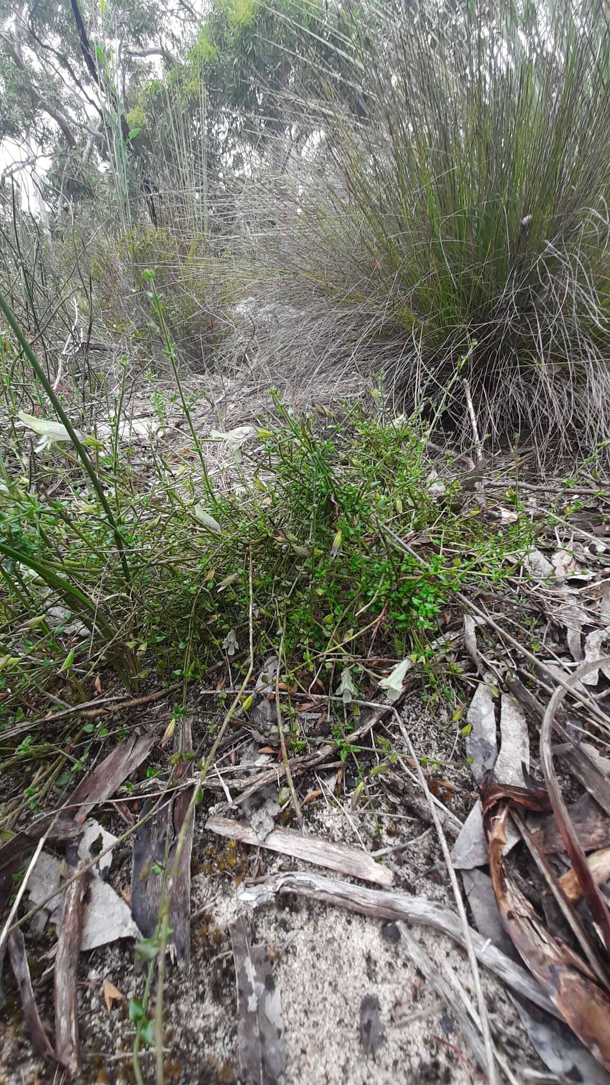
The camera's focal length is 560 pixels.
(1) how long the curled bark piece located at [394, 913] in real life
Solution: approximately 197 mm
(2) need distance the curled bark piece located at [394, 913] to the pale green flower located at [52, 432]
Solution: approximately 370 mm
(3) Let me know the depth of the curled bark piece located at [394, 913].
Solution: approximately 323 mm
